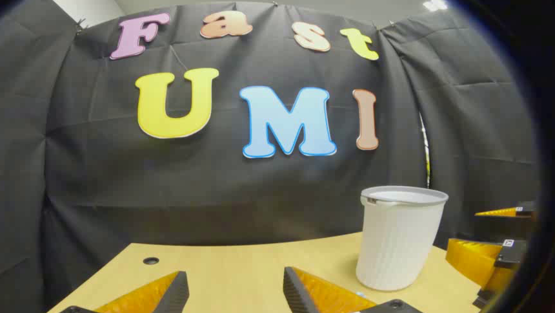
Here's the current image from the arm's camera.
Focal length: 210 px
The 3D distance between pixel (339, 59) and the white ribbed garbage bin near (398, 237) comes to thirty-five inches.
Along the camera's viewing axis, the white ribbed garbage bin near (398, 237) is fifteen inches out.
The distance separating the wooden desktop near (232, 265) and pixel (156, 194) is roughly fifteen inches.
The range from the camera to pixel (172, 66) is twenty-eight inches.
